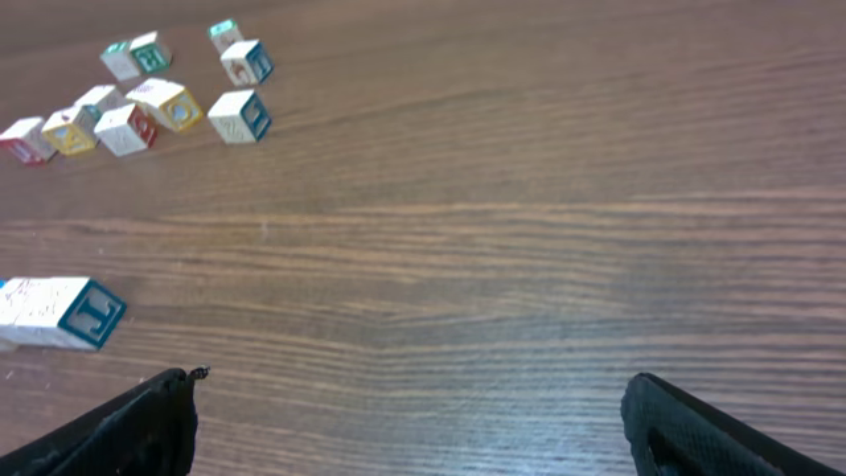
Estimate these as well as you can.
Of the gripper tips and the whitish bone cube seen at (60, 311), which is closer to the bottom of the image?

the gripper tips

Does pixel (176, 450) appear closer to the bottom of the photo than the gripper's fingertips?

yes

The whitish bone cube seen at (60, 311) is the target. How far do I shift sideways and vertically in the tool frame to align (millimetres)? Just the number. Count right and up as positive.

(-191, -59)

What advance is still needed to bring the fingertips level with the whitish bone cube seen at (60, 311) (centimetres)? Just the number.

11.5

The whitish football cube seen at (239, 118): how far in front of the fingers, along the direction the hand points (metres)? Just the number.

0.263

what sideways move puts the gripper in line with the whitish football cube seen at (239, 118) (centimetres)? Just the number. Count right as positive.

-13.9

